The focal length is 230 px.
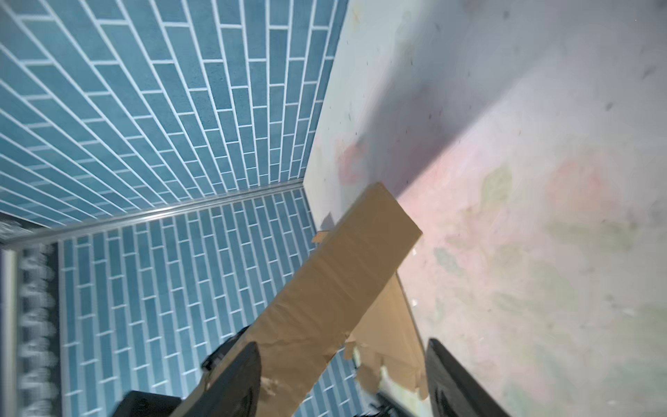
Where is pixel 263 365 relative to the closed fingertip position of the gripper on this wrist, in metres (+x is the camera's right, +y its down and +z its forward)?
(-0.044, 0.031, 0.045)

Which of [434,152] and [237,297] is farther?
[237,297]

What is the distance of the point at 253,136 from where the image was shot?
0.684 metres

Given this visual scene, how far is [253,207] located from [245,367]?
3.115 ft

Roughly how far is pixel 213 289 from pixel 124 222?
37.9cm

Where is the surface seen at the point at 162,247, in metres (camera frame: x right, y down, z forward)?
(-0.635, 0.099, 0.841)

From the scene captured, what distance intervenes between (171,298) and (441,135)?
3.085ft

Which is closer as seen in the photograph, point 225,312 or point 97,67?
point 97,67

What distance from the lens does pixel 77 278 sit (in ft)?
2.474

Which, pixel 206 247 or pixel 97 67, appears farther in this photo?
pixel 206 247

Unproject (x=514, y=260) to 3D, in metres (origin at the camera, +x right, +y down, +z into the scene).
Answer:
(0.175, 0.039, 0.235)

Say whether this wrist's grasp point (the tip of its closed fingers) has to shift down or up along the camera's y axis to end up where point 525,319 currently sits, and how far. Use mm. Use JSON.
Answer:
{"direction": "down", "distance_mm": 45}

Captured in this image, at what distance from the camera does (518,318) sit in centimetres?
24.4

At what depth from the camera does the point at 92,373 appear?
0.698 meters

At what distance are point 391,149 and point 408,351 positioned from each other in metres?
0.363

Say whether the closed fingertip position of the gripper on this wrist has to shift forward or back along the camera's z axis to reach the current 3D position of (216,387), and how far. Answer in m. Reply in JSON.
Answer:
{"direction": "back", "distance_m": 0.024}

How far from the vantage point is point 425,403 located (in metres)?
0.457

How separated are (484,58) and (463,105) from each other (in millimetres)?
41

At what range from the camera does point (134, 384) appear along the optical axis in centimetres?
71.6

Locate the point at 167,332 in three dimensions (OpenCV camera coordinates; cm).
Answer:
(-56.9, 35.1, 77.5)

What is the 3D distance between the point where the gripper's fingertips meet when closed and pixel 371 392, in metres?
0.710

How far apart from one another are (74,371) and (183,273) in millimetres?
357

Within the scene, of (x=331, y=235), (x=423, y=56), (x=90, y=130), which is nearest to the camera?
(x=331, y=235)

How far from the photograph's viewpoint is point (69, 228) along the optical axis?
0.779 meters

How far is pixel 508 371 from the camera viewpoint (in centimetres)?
26.8

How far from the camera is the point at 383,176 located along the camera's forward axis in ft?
1.374

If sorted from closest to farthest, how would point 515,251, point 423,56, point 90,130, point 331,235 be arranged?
point 331,235, point 515,251, point 423,56, point 90,130
